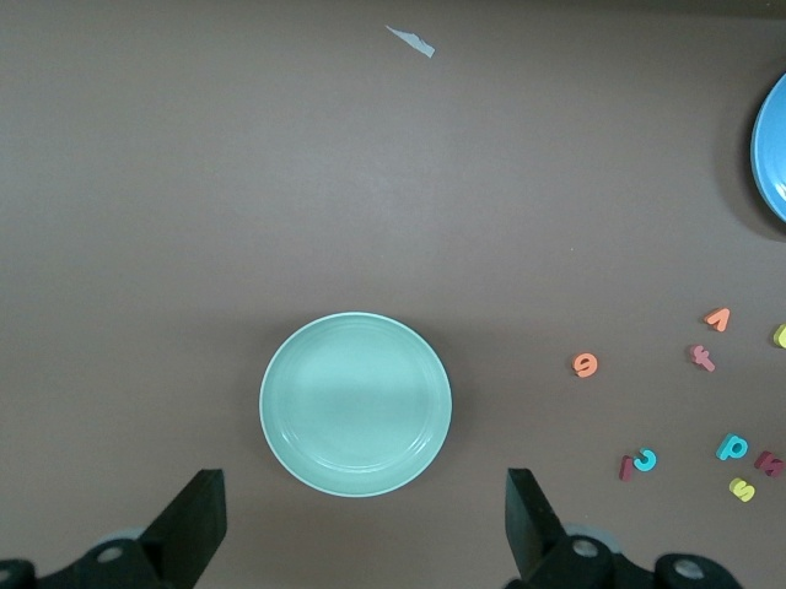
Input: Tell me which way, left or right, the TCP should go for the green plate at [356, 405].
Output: left
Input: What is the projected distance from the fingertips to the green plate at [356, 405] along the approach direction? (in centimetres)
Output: 34.4 cm
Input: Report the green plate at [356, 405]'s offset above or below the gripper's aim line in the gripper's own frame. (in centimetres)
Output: 8.3 cm down
